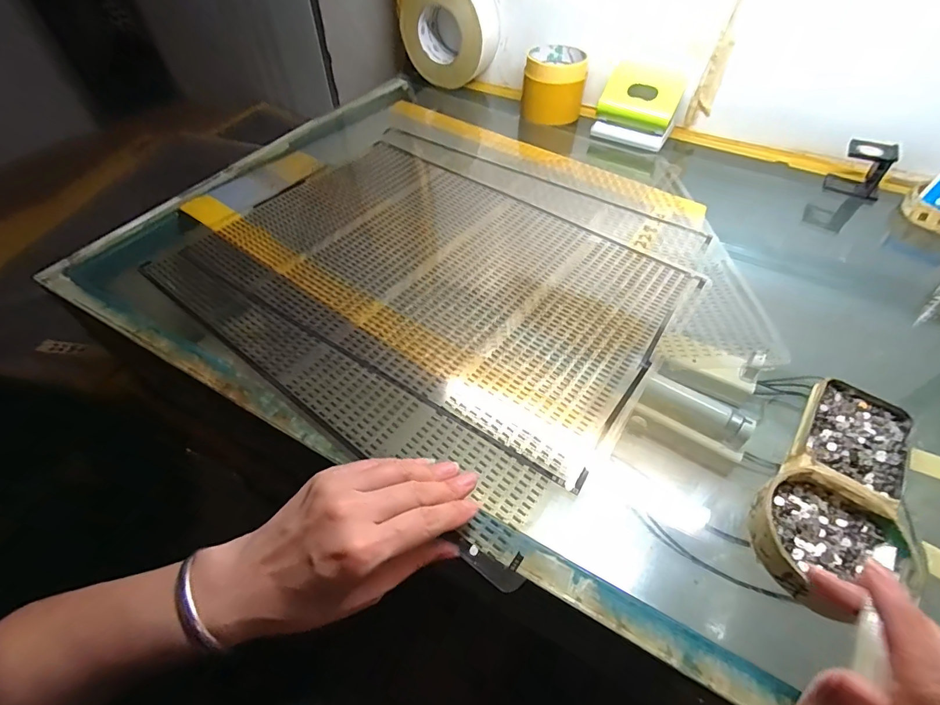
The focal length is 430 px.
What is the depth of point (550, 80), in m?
0.587
